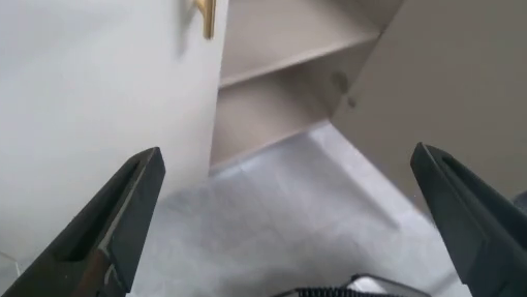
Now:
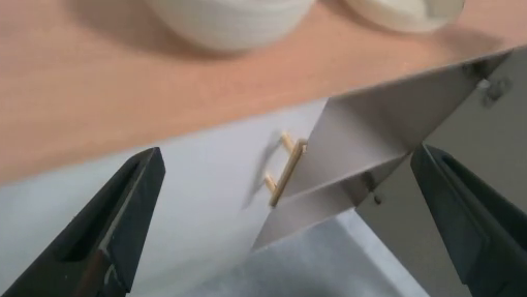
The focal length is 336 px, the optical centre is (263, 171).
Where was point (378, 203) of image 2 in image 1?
[353, 106]
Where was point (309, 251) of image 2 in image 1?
[283, 170]
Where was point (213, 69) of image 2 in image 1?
out of view
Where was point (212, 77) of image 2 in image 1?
out of view
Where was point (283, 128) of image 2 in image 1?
out of view
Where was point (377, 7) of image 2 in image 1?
out of view
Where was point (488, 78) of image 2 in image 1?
out of view
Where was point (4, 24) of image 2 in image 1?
out of view
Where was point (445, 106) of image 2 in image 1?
out of view
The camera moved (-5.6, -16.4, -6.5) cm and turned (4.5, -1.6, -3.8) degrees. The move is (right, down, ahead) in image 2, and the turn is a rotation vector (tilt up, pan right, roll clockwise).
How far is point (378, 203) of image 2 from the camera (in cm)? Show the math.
Same point in image 1: (353, 106)
Lens distortion: small
Corrected for the turn = (353, 106) rotated by (-4.5, 1.6, 3.8) degrees = (365, 139)
Disparity in y = 139 - 203 = -64 px
Pixels from centre = 139 - 171 = -32 px
Depth = (focal length · move down - pixels from centre · move ahead) / disparity = (336 · (-16.4) - (-32) · (-6.5)) / (-64) = (-5510.4 - 208) / (-64) = -5718.4 / (-64) = 89.3 cm
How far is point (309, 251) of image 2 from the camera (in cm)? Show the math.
Same point in image 1: (283, 170)
Lens distortion: small
Corrected for the turn = (283, 170) rotated by (-4.5, 1.6, 3.8) degrees = (292, 198)
Disparity in y = 198 - 251 = -53 px
Pixels from centre = 198 - 171 = 27 px
Depth = (focal length · move down - pixels from centre · move ahead) / disparity = (336 · (-16.4) - 27 · (-6.5)) / (-53) = (-5510.4 - (-175.5)) / (-53) = -5334.9 / (-53) = 100.7 cm
